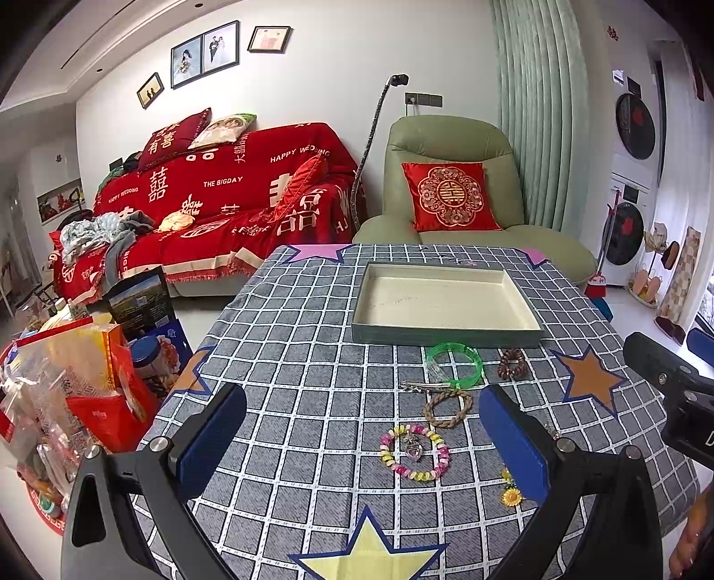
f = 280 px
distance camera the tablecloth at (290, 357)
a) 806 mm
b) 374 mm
b
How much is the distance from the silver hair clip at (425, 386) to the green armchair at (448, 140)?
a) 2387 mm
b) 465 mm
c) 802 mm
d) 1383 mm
d
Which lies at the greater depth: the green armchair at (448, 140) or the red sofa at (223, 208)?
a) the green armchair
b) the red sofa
b
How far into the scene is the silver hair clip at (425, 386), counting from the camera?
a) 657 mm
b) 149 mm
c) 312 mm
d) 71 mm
c
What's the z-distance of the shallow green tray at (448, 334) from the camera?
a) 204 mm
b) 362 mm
b
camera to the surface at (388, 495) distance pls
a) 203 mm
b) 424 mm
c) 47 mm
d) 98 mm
a
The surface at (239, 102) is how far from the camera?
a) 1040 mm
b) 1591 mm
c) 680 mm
b
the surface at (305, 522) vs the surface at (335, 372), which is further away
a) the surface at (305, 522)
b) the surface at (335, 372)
b
